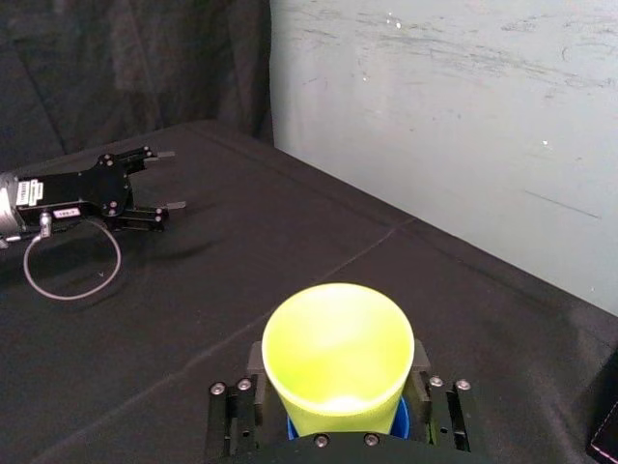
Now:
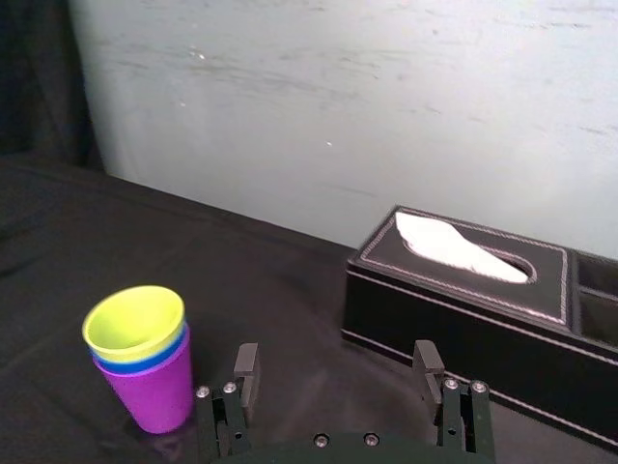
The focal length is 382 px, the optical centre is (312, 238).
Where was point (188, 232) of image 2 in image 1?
[368, 236]
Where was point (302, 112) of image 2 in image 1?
[516, 99]
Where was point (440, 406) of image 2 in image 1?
on the gripper
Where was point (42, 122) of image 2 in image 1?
[230, 90]
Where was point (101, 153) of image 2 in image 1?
[272, 121]
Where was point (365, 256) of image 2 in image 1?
out of view
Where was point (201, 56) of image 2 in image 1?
[397, 24]
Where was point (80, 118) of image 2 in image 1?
[261, 87]
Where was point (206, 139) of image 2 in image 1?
[383, 119]
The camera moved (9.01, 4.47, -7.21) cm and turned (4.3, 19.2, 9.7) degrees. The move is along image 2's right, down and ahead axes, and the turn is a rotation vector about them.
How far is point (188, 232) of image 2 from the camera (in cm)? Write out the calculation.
Match in image 1: (368, 236)
Lens distortion: small
With the camera's turn undone = (368, 236) rotated by (-4.3, -19.2, -9.7) degrees = (241, 266)
Disparity in x = 241 - 188 = 53 px
Pixels from centre = 241 - 312 = -71 px
Depth = (focal length * move right - pixels from centre * move ahead) / disparity = (382 * 9.01 - (-71) * (-7.21)) / 53 = (3441.82 - 511.91) / 53 = 2929.91 / 53 = 55.3 cm
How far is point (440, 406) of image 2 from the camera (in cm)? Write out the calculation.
Match in image 1: it moves with the camera, so can't triangulate
Depth ~ 15.0 cm
